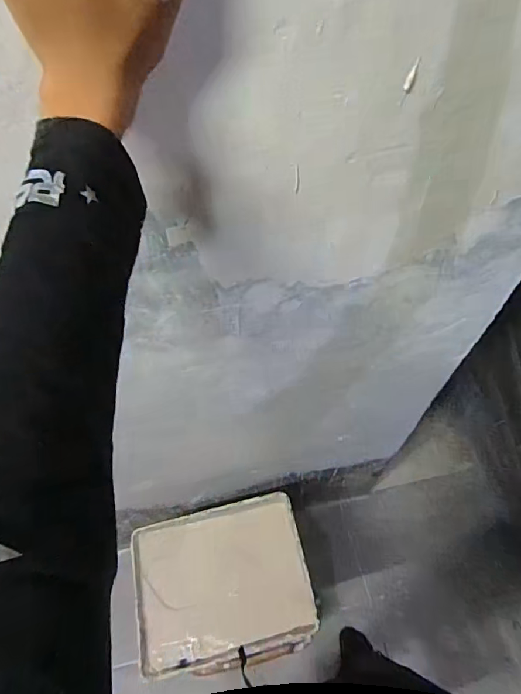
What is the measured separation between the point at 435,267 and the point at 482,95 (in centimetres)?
20.2

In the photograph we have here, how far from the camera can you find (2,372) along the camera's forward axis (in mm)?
219

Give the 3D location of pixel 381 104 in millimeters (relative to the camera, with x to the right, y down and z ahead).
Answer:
(91, -183, 335)

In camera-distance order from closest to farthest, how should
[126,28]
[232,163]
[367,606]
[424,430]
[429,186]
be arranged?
1. [126,28]
2. [232,163]
3. [429,186]
4. [367,606]
5. [424,430]

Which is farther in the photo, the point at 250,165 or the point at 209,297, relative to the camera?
the point at 209,297

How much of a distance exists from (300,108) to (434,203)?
174 millimetres

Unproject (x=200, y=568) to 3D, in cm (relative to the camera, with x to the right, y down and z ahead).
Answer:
(-12.6, 46.7, 93.4)

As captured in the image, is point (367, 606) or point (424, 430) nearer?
point (367, 606)

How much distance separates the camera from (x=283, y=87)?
311mm

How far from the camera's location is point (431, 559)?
4.426 feet

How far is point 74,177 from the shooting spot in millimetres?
235

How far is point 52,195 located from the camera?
0.758ft

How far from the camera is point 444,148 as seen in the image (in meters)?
0.375

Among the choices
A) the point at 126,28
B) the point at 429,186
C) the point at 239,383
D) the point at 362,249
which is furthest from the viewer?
the point at 239,383

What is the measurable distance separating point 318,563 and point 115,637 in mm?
685

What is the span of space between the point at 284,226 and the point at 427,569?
1276 millimetres

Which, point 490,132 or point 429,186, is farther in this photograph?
point 429,186

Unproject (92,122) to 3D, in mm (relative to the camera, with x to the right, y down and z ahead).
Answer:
(-91, -122, 240)

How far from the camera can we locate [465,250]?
496 mm

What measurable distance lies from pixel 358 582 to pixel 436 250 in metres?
1.158

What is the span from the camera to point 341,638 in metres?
1.221

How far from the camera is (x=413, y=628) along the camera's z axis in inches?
49.40

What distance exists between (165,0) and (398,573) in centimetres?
144.9
